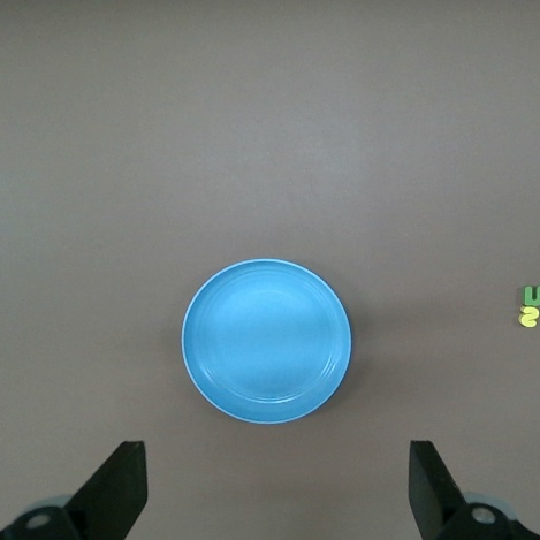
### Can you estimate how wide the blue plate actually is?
19.9cm

